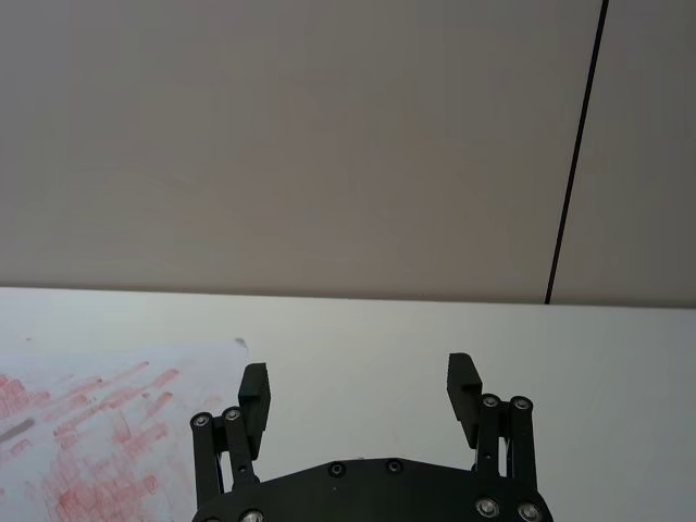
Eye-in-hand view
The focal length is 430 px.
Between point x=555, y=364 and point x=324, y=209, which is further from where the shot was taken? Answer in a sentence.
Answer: Point x=324, y=209 lies farther out.
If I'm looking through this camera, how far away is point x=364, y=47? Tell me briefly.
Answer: 32.1 centimeters, roughly.
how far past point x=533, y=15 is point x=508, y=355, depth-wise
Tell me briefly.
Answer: Estimated 7.2 centimeters.
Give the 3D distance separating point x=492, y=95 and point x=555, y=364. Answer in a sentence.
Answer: It's about 22.2 centimeters.
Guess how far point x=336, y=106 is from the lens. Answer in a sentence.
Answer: The camera is 34.9 centimeters from point x=336, y=106.
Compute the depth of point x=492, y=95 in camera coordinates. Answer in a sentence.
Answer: It's roughly 32.4 centimeters from the lens.
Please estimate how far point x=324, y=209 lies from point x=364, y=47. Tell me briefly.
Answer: Approximately 14.4 centimeters.
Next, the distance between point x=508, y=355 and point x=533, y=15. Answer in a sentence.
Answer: I'd say 25.9 centimeters.
